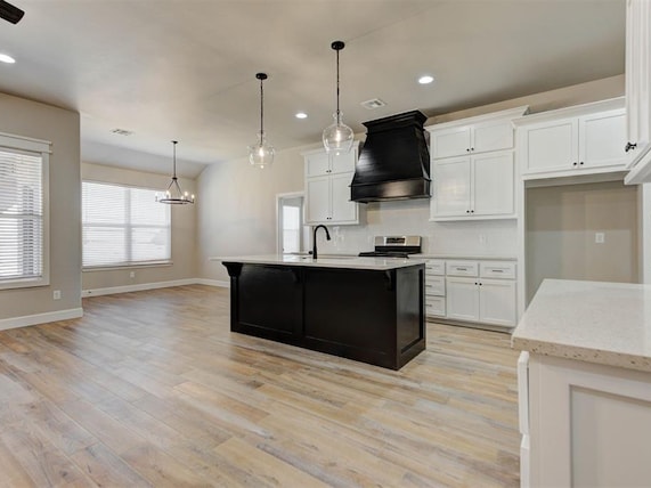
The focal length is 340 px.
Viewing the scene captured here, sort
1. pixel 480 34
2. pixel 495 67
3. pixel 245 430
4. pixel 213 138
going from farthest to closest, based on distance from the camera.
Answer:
pixel 213 138 > pixel 495 67 > pixel 480 34 > pixel 245 430

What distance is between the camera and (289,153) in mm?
6928

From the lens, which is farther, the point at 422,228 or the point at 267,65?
the point at 422,228

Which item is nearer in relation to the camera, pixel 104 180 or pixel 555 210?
pixel 555 210

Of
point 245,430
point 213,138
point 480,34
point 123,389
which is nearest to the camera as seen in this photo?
point 245,430

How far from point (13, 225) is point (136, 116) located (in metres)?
2.20

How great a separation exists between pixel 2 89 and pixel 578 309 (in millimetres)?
6037

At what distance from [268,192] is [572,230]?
5.35 meters

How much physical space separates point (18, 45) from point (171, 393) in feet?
11.5

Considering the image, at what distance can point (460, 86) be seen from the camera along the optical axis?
4.07 metres

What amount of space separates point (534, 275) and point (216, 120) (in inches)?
199

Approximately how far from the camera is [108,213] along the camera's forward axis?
7.16m

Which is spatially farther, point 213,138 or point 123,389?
point 213,138

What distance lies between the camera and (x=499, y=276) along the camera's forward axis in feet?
13.6

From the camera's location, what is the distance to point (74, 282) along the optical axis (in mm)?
4884

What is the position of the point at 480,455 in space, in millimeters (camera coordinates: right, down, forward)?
(826, 1128, 1821)

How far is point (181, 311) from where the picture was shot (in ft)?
17.5

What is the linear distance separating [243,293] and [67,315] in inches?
113

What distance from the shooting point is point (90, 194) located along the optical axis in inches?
270

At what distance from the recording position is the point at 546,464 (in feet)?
2.81

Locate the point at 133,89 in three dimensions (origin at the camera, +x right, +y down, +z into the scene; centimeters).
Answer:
(-237, -191, 413)

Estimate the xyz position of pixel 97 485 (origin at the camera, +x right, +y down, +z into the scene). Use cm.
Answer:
(-108, 114, 159)

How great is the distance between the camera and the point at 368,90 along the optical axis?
418 cm
